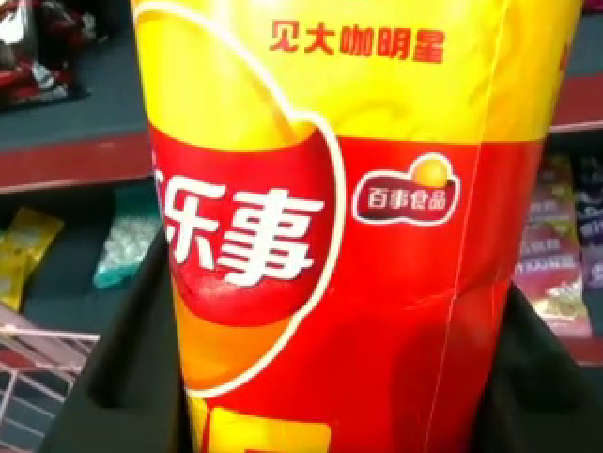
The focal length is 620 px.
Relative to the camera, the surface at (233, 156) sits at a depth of 6.1 centimeters.
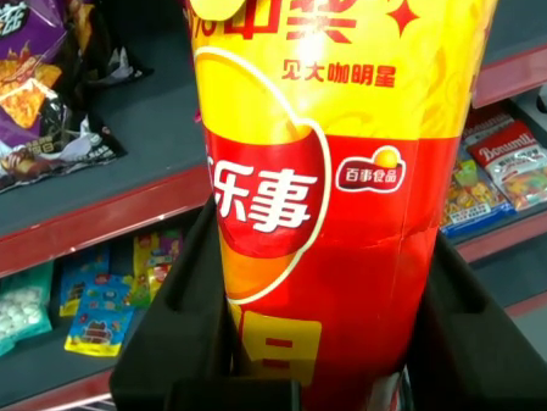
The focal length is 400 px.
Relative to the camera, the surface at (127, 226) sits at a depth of 40.1 centimeters.
